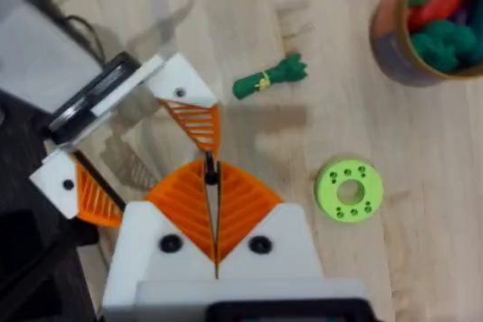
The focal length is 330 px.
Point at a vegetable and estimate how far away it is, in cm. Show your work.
Position in the image: (269, 76)
Opposite edges: (234, 96), (304, 63)
Apparent span = √((304 - 234)² + (96 - 63)²) = 77 px
Actual span ≈ 9.7 cm
Depth = focal length · actual span / apparent span = 330 · 9.7 / 77 = 41.6 cm
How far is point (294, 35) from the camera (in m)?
0.437
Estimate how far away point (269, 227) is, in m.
0.145
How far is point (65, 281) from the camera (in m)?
1.444
